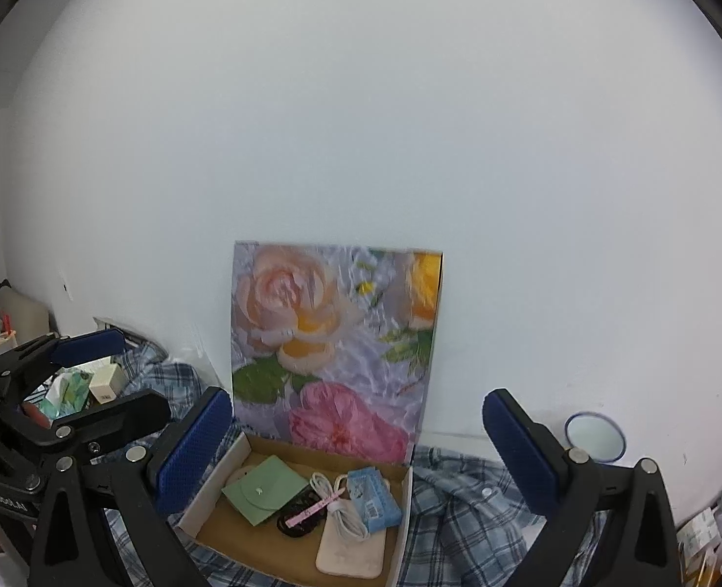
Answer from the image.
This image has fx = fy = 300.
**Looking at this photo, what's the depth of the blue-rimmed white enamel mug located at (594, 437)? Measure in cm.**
29.7 centimetres

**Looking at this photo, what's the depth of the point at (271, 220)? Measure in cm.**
40.7 centimetres

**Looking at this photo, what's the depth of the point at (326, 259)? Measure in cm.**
38.1 centimetres

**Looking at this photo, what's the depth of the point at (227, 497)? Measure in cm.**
28.3 centimetres

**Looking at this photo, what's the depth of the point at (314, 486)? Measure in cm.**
31.5 centimetres

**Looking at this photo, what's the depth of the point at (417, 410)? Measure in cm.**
36.0 centimetres

